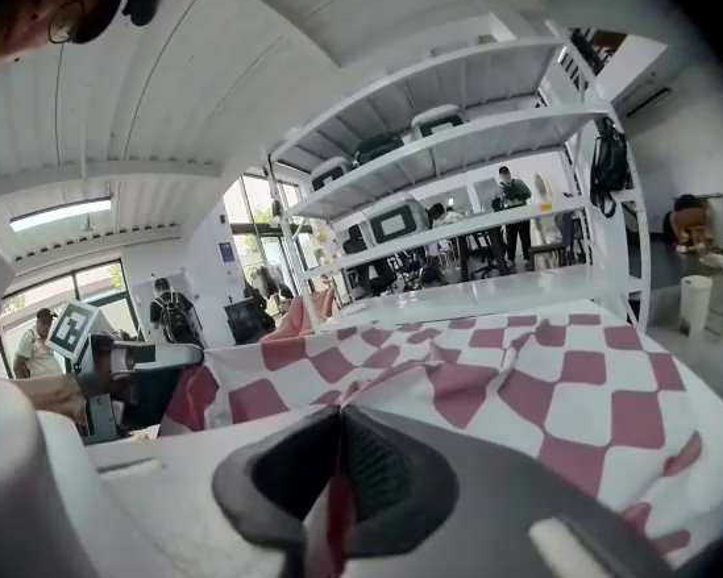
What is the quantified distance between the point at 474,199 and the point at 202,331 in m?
8.24

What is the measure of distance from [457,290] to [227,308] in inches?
159.80

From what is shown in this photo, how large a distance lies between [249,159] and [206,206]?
1315 millimetres

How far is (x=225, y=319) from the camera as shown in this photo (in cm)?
367.3

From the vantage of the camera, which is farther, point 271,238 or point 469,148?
point 271,238

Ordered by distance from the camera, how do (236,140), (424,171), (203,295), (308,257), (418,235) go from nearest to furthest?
(418,235)
(424,171)
(236,140)
(203,295)
(308,257)

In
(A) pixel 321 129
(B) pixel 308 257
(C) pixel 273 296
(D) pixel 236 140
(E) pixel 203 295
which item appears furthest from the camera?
(B) pixel 308 257

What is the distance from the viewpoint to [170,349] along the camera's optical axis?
0.14 meters

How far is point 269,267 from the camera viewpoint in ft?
16.62

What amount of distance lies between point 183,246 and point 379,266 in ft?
13.02

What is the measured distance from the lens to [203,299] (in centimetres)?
333.6

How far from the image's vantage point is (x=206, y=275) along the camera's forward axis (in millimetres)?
3509

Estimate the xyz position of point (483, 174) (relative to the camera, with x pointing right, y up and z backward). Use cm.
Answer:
(386.2, 361.8, -544.7)

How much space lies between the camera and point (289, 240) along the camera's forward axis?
4.144 feet

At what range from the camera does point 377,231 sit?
3.629 ft

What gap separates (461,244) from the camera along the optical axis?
1.84 m

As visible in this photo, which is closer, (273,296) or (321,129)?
(321,129)

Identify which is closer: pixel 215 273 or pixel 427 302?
pixel 427 302

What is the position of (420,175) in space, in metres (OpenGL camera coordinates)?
(0.424, 0.796, -1.308)

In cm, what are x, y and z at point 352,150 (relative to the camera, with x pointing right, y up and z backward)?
(-5.3, 112.8, -146.9)

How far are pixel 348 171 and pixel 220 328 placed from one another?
3.99 m

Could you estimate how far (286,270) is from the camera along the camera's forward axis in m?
5.89

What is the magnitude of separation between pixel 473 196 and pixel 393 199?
6512 millimetres
